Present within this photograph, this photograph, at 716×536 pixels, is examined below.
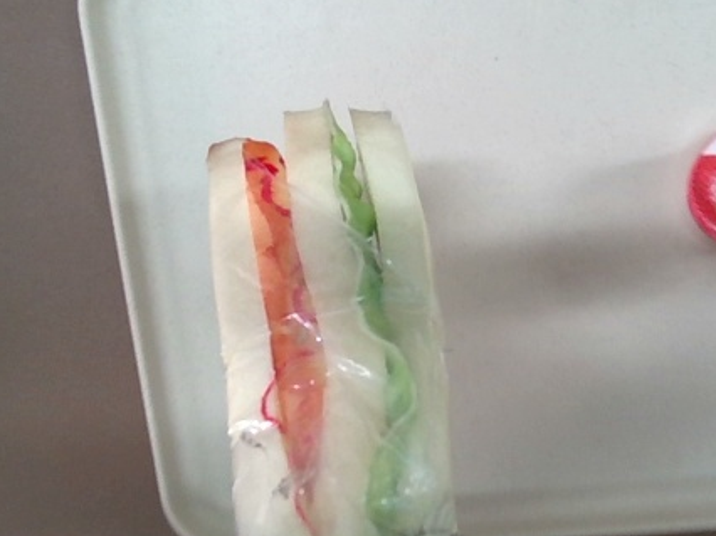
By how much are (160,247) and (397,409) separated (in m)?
0.179

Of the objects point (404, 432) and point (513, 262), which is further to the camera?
point (513, 262)

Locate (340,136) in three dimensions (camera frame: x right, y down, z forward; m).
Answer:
(-0.004, -0.028, 0.141)

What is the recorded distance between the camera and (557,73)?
0.813ft

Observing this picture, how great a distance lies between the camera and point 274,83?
0.258 metres

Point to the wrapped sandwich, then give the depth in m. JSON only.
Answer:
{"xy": [330, 394], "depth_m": 0.120}

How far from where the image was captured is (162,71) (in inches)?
10.24

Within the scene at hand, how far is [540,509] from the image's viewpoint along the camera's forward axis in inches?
11.12

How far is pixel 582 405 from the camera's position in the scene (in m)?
0.273

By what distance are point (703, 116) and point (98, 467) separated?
297 millimetres

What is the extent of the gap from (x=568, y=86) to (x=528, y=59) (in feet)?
0.062

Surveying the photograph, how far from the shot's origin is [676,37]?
241mm

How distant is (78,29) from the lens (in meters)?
0.263

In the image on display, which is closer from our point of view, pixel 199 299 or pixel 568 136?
pixel 568 136

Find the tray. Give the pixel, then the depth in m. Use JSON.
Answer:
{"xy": [565, 110], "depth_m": 0.250}

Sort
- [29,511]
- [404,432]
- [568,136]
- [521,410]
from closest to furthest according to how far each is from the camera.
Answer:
1. [404,432]
2. [568,136]
3. [521,410]
4. [29,511]

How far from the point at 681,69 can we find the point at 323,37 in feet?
0.456

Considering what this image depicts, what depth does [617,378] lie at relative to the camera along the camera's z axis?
0.885ft

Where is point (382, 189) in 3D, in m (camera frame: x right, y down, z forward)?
(0.005, -0.016, 0.134)
